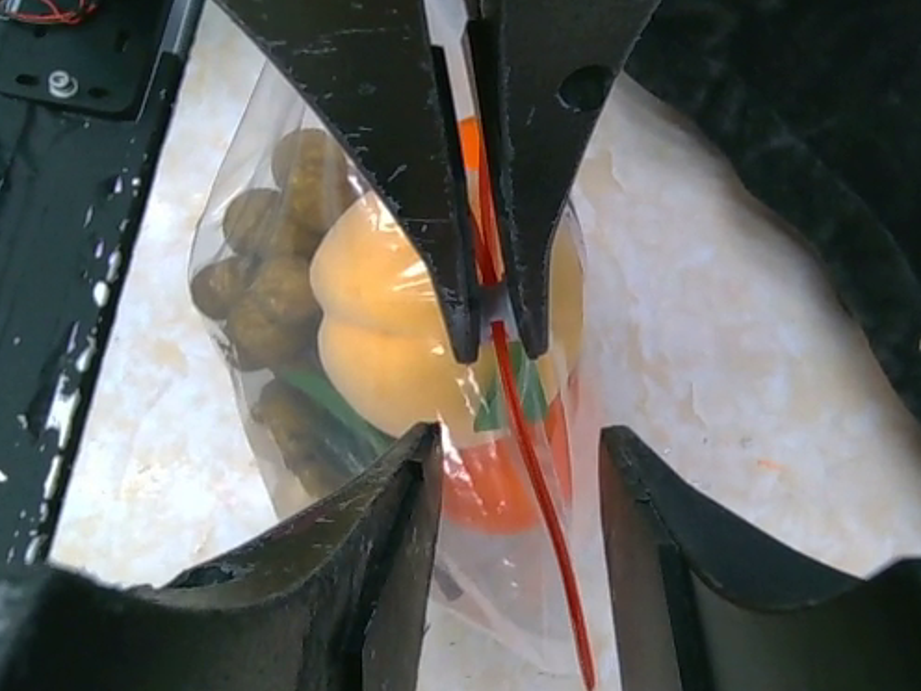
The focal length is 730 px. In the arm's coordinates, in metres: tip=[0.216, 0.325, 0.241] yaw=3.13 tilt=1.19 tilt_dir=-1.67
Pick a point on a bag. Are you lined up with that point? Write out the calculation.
Bag: at (355, 378)
Spot straight below the gripper: (484, 459)
Gap right in the image ≈ -0.034 m
Gap up in the image ≈ 0.022 m
Image right, in the arm's axes = (cos(yaw), sin(yaw)) = (cos(3.13), sin(3.13)) = (-1.000, 0.012)
Image up, in the arm's axes = (-sin(yaw), cos(yaw)) = (-0.012, -1.000)
Move = gap right * image right + gap up * image up = -0.034 * (-1.000, 0.012) + 0.022 * (-0.012, -1.000) = (0.034, -0.022) m
Goal = tip + move = (0.216, 0.325) + (0.034, -0.022) = (0.250, 0.303) m
Distance to move = sqrt(0.034^2 + (-0.022)^2) = 0.040 m
Lined up (within 0.02 m)? 0.040 >= 0.02, so no
